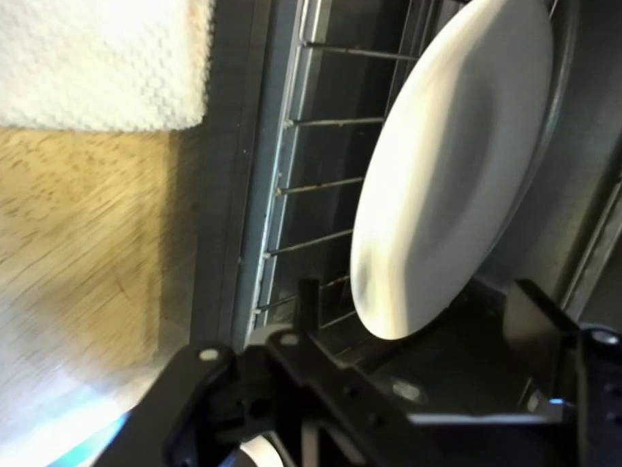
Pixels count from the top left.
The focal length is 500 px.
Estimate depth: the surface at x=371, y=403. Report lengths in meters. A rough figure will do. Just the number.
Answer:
0.09
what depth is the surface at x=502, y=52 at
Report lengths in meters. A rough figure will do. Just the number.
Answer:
0.23
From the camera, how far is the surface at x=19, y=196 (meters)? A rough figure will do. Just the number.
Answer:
0.19
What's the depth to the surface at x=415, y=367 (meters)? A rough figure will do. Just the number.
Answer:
0.31
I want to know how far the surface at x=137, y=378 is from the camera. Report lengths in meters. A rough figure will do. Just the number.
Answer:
0.28
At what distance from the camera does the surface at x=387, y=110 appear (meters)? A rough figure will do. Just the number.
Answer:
0.30
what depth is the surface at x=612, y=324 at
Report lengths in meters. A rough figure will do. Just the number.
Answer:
0.17
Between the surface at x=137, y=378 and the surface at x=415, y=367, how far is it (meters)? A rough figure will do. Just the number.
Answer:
0.16
